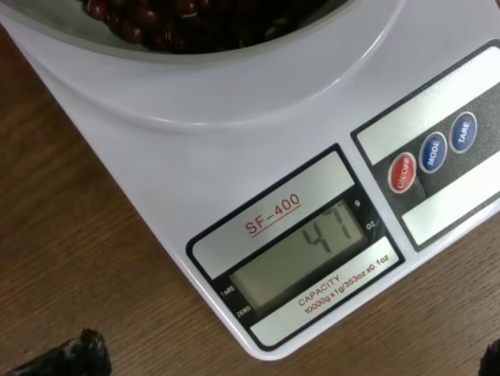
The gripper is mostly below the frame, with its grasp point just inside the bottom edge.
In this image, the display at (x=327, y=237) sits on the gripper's right.
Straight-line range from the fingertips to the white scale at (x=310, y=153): 76mm.
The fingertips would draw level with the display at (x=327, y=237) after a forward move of 64mm.
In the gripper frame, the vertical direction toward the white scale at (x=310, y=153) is up.
